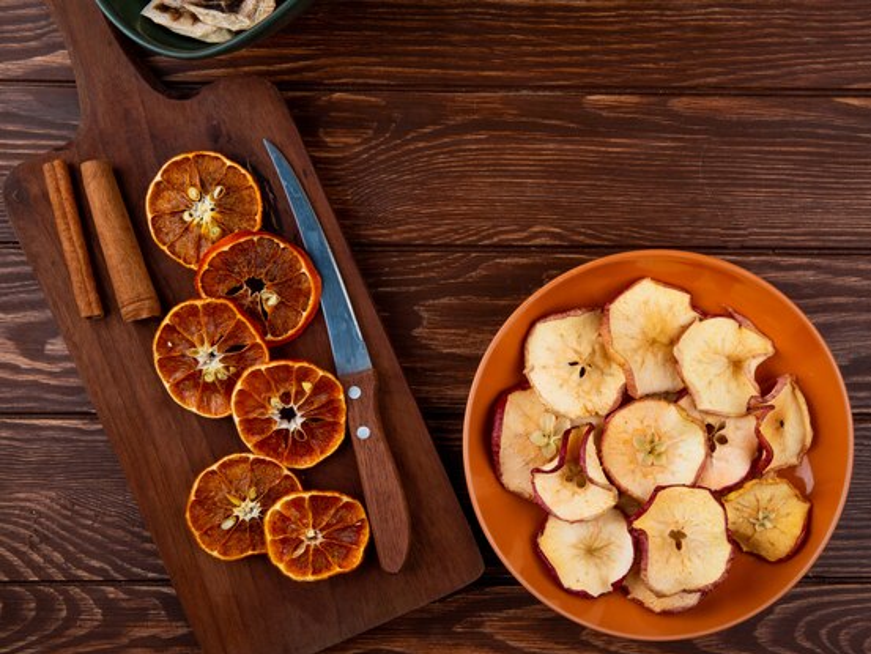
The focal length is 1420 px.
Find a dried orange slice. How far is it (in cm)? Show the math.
Position in the image: (262, 282)
Endpoints: (210, 249), (314, 314)
Apparent size = √((314 − 210)² + (314 − 249)²) = 123 px
Physical size ≈ 5.9 cm
Depth = focal length × physical size ÷ apparent size = 1420 × 5.9 ÷ 123 = 68.1 cm
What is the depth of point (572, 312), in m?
0.673
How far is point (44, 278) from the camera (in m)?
0.702
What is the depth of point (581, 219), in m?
0.715
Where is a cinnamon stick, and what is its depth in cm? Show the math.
Position in the image: (118, 243)
Endpoints: (92, 161), (144, 319)
Apparent size = √((144 − 92)² + (319 − 161)²) = 166 px
Physical size ≈ 8.1 cm
Depth = focal length × physical size ÷ apparent size = 1420 × 8.1 ÷ 166 = 69.3 cm
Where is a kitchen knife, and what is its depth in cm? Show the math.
Position in the image: (355, 385)
Endpoints: (270, 142), (402, 564)
Apparent size = √((402 − 270)² + (564 − 142)²) = 442 px
Physical size ≈ 21.6 cm
Depth = focal length × physical size ÷ apparent size = 1420 × 21.6 ÷ 442 = 69.4 cm
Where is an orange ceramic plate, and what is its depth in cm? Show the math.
Position in the image: (788, 358)
Endpoints: (504, 563), (813, 330)
Apparent size = √((813 − 504)² + (563 − 330)²) = 387 px
Physical size ≈ 18.3 cm
Depth = focal length × physical size ÷ apparent size = 1420 × 18.3 ÷ 387 = 67.1 cm
